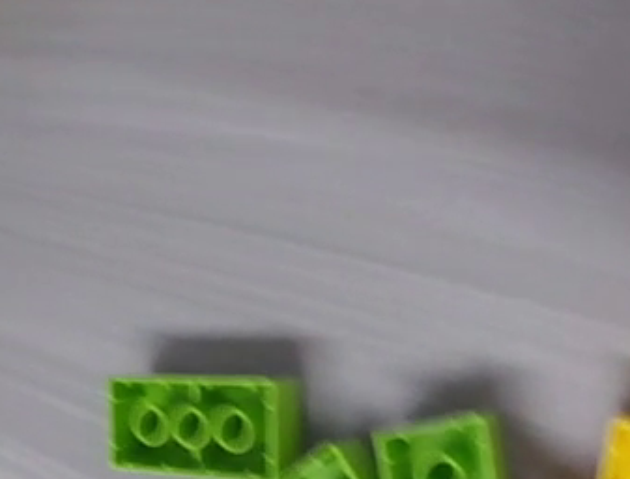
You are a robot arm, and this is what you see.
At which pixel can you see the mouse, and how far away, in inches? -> I don't see any mouse in this image.
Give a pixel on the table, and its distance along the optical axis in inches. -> (x=79, y=156), 11.9 inches
